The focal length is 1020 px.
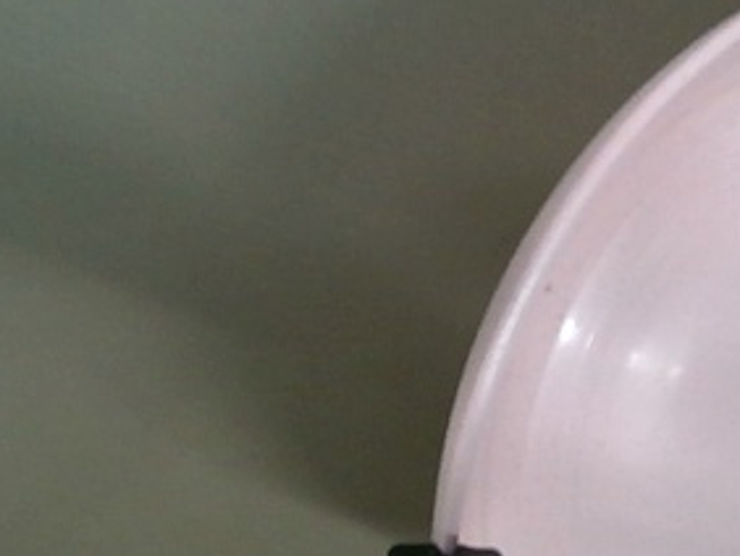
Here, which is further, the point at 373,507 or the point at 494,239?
the point at 373,507

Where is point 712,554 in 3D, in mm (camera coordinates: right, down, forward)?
(68, 55, 197)

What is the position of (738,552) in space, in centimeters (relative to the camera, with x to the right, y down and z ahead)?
(7.4, 5.5, 19.7)

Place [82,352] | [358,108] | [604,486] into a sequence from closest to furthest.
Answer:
1. [604,486]
2. [358,108]
3. [82,352]

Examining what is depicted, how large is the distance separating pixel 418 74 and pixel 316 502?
134mm

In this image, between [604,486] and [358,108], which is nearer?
[604,486]

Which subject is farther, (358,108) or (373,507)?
(373,507)

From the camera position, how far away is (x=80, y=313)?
0.997 ft

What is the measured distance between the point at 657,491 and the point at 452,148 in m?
0.121

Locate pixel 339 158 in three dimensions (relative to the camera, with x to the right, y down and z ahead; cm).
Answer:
(-0.8, -3.3, 28.3)

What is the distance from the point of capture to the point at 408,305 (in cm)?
29.4

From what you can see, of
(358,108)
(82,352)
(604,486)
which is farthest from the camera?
(82,352)

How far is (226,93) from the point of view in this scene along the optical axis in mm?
280

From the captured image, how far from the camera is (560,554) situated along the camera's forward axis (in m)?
0.190

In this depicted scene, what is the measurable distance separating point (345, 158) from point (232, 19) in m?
0.047

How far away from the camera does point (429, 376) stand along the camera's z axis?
300mm

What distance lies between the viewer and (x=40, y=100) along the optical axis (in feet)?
0.934

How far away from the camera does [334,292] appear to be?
0.295m

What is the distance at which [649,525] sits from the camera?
193 mm

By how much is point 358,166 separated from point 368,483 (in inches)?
3.87

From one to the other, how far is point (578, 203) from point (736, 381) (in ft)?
0.191

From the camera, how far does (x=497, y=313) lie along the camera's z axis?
155 millimetres
